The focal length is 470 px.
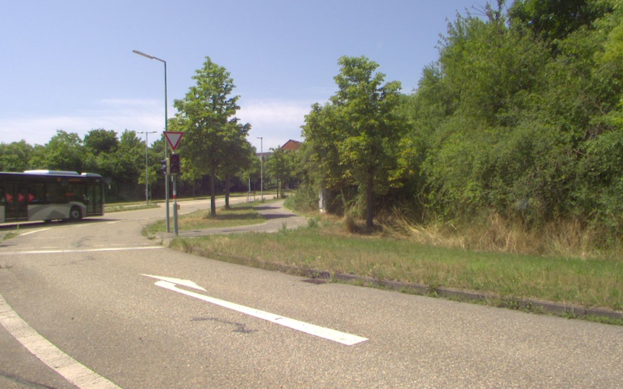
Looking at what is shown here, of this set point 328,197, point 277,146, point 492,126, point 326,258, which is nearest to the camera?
point 326,258

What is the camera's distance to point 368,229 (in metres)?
18.2

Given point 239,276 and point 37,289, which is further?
point 239,276

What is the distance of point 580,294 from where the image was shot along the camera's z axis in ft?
22.7

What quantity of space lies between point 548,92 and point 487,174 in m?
4.12

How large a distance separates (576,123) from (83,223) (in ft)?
80.4

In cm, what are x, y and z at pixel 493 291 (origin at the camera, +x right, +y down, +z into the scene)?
(263, 137, 712)

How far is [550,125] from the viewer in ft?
44.5

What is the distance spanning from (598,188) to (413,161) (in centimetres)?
536

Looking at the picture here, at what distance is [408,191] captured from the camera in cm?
1793

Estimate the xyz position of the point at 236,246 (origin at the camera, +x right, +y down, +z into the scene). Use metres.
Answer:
(-2.14, 1.41, 13.08)

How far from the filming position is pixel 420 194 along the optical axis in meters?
17.1

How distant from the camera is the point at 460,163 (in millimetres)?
16495

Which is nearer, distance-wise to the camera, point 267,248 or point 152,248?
point 267,248

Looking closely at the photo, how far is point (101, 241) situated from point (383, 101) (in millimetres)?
11587

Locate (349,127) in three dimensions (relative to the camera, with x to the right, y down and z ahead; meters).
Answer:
(1.38, -2.42, 17.72)

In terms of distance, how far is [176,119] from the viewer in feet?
91.8

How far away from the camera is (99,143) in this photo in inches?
2938

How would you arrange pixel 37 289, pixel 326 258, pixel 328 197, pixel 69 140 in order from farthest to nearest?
pixel 69 140 → pixel 328 197 → pixel 326 258 → pixel 37 289

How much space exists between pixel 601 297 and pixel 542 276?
1557 mm

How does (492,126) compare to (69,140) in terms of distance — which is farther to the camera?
(69,140)

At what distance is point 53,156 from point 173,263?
59.9 metres

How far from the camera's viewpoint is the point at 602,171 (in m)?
15.0
